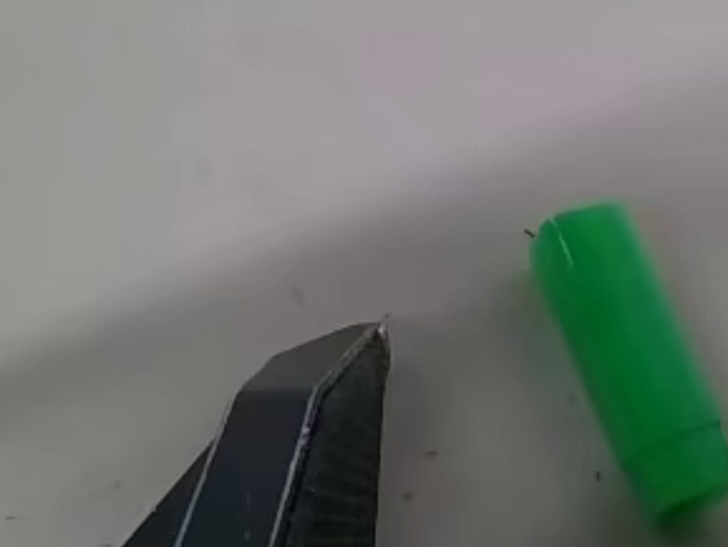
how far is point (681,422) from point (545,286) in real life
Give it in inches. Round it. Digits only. 1
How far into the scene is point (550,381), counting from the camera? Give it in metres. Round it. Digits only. 0.11
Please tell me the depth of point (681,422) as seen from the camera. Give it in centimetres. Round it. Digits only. 10
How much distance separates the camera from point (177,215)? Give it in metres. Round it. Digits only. 0.12
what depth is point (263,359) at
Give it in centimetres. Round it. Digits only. 11
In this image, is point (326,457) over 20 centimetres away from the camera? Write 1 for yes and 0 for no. 0
